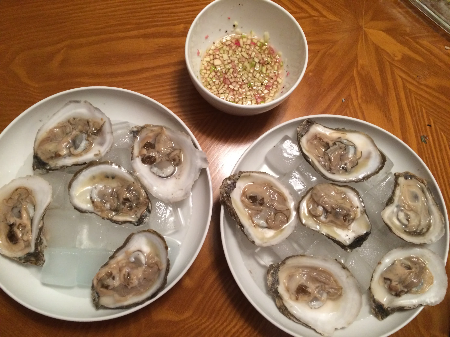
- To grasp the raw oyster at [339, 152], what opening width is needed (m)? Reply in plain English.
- A gripper closing on the raw oyster at [339, 152] needs an opening of about 0.051 m.
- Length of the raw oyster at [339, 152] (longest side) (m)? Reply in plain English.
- Along its longest axis, the raw oyster at [339, 152] measures 0.086 m.
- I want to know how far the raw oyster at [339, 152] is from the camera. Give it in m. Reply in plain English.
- From the viewpoint of this photo, the raw oyster at [339, 152] is 0.336 m away.
